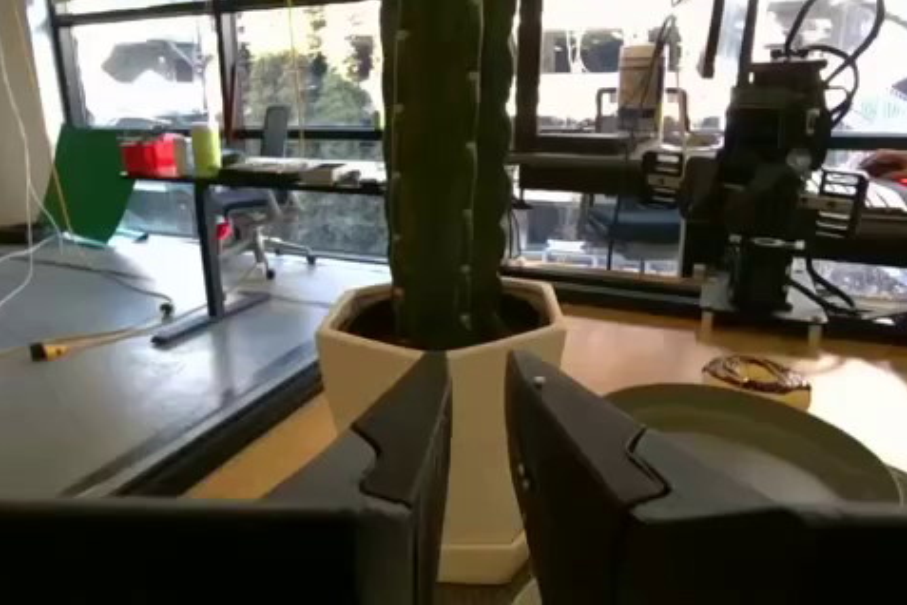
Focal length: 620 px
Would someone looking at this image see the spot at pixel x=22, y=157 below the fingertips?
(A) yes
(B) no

B

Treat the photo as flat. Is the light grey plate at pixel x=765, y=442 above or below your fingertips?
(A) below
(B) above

A

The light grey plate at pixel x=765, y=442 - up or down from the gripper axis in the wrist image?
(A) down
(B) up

A

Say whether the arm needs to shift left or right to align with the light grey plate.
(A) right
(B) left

A

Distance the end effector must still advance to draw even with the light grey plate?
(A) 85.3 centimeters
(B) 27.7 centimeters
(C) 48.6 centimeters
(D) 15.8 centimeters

B

